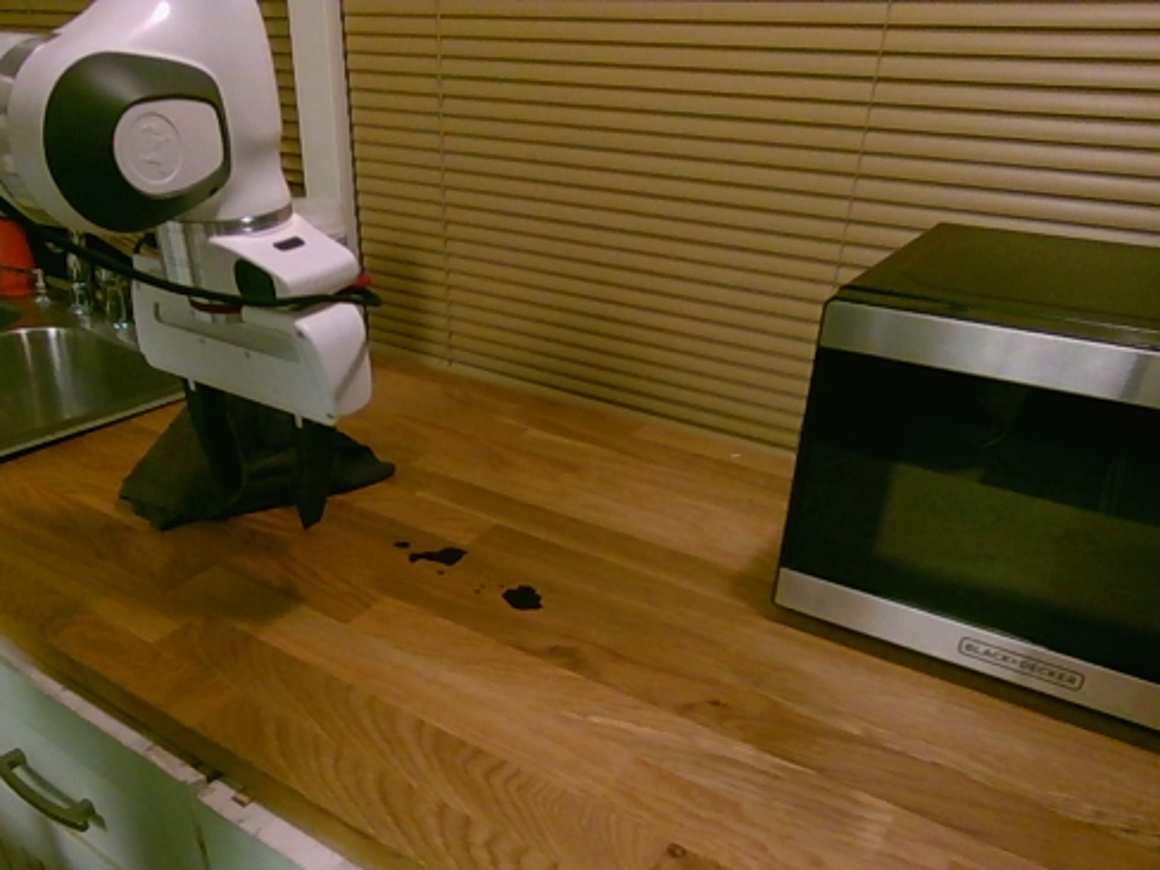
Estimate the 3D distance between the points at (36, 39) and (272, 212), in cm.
14.9
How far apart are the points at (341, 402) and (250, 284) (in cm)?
8.9
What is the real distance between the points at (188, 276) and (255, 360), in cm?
6.6
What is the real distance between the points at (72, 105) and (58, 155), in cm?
2.4
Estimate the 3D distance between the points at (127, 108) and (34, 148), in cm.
5.0
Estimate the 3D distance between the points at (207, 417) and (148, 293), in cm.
9.4
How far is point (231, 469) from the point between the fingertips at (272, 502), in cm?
4.4
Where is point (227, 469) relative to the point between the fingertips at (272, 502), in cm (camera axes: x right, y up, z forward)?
-3.6, 2.6, 0.6
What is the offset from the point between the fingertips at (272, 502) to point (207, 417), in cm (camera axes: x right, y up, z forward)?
-4.2, 6.2, -2.3
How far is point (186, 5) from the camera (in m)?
0.500
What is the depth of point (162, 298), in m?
0.654
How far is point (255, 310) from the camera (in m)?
0.585
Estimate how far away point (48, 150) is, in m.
0.461
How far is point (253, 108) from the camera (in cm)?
54.5
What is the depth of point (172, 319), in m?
0.658
